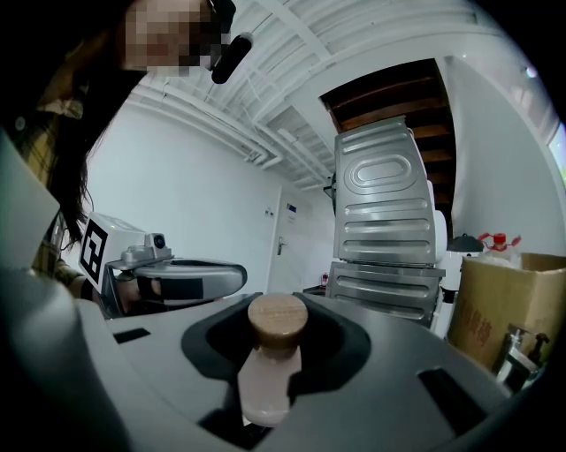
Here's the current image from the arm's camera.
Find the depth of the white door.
256.4 cm
